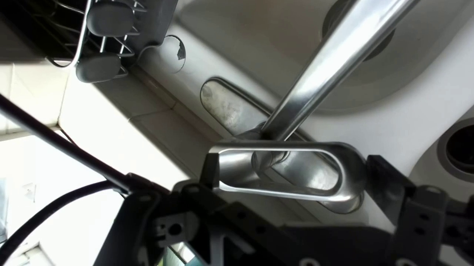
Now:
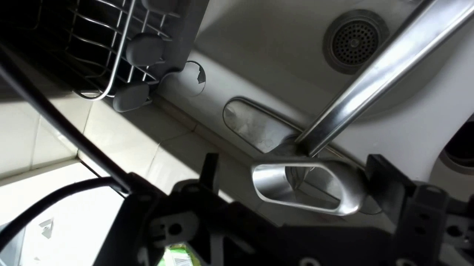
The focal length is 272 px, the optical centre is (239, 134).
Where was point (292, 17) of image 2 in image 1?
out of view
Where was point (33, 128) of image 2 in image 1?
[5, 93]
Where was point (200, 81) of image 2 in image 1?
[179, 57]
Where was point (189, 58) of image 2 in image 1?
[168, 32]
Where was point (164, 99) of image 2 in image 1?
[147, 73]
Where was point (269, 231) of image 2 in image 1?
on the gripper
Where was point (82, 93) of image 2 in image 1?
[55, 60]
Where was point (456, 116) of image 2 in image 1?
[441, 117]
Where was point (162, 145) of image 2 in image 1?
[131, 120]
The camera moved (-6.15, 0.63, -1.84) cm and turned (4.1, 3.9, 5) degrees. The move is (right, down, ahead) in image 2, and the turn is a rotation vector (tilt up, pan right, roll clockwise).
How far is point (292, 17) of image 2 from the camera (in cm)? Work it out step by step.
Same point in image 1: out of view, so can't triangulate
Depth by eye: about 53.5 cm
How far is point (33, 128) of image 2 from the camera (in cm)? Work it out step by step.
Same point in image 1: (5, 93)
Lens distortion: small
Corrected for the turn = (5, 93) rotated by (-4.1, -3.9, -5) degrees = (-30, 133)
Disparity in x = -30 - 33 = -63 px
Pixels from centre = -30 - 239 = -269 px
Depth = (focal length * move right - pixels from centre * move ahead) / disparity = (272 * (-6.15) - (-269) * (-1.84)) / (-63) = (-1672.8 - 494.96) / (-63) = -2167.76 / (-63) = 34.4 cm
